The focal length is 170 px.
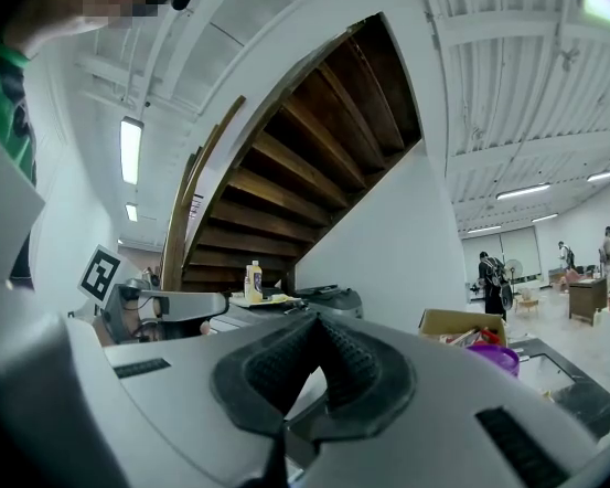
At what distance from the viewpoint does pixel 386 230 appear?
4.900 feet

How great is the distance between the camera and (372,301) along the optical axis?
1.511 m

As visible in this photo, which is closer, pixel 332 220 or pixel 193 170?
pixel 193 170

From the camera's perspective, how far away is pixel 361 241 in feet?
5.354

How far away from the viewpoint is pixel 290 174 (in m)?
1.141

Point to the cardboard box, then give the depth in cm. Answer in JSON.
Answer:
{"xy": [461, 322], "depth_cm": 77.8}

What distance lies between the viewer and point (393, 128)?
3.673 ft

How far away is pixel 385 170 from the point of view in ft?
4.854

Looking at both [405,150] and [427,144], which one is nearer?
[427,144]

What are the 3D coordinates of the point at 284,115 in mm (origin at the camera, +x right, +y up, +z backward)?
(-133, 721, -794)

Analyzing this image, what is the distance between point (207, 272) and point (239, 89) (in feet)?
5.325

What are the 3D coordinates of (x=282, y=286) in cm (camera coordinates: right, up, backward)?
(-30.4, -57.9, -225.6)

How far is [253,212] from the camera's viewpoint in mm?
1365

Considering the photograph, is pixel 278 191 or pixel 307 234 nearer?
pixel 278 191

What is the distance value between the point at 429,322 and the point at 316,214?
132.1 centimetres

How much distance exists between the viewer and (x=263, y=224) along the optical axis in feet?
4.691

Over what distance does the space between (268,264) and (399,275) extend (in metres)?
1.434

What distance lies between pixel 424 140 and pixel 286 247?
185.3 centimetres
